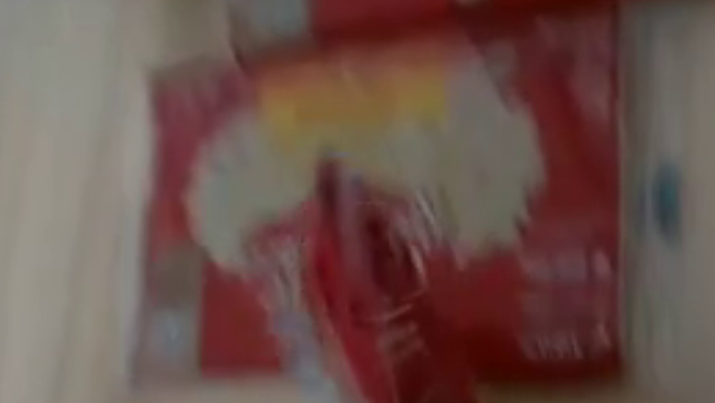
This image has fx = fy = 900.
Does the camera see point (122,37) from a shorter distance than point (647,379)? Yes or no?
Answer: No.
What distance separates point (133,180) from point (227,164) in mm? Reply in plain English.
Answer: About 46 mm.
Tell me the distance from the camera to point (164,103). I need it in mm. Reply in plain English.
Answer: 304 mm from the camera.
What depth would a depth sensor at the camera report for point (89,216) in mm? Reply in plain English.
Answer: Somewhere near 318 mm.
